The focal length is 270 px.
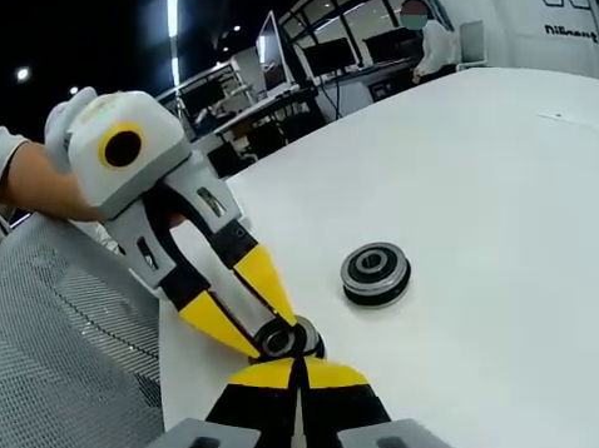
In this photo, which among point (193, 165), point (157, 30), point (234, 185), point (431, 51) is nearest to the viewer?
point (193, 165)

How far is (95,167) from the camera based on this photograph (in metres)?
0.111

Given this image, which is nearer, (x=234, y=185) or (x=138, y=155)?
(x=138, y=155)

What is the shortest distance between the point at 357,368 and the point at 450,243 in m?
0.106

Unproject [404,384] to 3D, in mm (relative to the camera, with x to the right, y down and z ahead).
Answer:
(51, 76, 102)

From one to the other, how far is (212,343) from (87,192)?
137 millimetres

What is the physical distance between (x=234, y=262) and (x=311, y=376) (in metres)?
0.076

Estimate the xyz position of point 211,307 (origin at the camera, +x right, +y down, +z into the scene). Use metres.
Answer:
(-0.047, 0.044, 0.130)

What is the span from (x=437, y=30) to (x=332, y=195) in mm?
2165

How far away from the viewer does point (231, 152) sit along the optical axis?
11.587ft

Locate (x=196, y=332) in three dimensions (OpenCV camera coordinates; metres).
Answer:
(-0.085, 0.089, 0.193)

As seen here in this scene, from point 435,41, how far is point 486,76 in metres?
1.376

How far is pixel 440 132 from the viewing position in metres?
0.329

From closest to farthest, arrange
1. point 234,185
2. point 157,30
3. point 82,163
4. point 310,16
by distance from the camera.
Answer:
point 82,163 < point 234,185 < point 157,30 < point 310,16

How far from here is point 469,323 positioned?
11.1 centimetres

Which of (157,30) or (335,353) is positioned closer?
(335,353)

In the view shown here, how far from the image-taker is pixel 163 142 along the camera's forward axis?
0.451ft

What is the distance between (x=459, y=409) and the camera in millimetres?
79

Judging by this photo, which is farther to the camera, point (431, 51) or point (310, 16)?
point (310, 16)

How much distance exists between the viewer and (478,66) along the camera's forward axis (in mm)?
1367

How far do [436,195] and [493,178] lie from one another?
63 mm

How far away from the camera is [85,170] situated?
0.109 meters

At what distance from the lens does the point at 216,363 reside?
0.520ft
